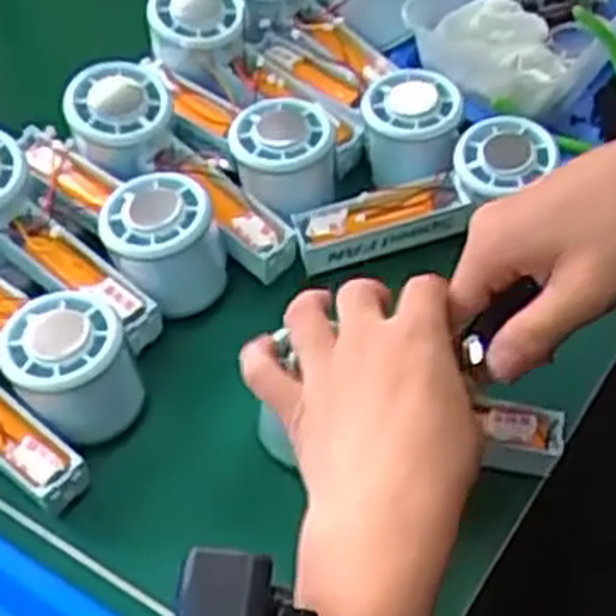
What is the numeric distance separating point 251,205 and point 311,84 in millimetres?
87

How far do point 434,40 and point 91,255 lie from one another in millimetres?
243

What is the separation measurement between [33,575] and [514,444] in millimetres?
233

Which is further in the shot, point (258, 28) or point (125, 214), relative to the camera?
point (258, 28)

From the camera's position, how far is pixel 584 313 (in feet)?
1.466

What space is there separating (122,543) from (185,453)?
5.7 centimetres

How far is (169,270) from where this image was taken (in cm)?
54.0

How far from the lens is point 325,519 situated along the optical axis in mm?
380

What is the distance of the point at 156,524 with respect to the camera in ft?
1.718

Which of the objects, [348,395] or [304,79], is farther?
[304,79]

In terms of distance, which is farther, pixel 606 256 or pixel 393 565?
pixel 606 256

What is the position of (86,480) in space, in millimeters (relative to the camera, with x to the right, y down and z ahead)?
(-107, 84, 507)

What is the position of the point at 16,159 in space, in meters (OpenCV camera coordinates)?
(-0.156, -0.079, 0.576)

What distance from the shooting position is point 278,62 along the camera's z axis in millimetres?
649

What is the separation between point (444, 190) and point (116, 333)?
0.644 ft

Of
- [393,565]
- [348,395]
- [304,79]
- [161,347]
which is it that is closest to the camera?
[393,565]

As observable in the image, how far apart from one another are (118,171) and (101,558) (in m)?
0.218

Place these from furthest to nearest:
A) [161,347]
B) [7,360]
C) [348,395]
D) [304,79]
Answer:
[304,79], [161,347], [7,360], [348,395]

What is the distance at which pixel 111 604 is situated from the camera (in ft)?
1.536

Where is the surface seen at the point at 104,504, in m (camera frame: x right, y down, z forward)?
(-0.101, 0.099, 0.523)

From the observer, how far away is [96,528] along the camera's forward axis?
51.6 cm

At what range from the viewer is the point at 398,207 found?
56.7 cm

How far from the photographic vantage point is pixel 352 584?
35.4cm
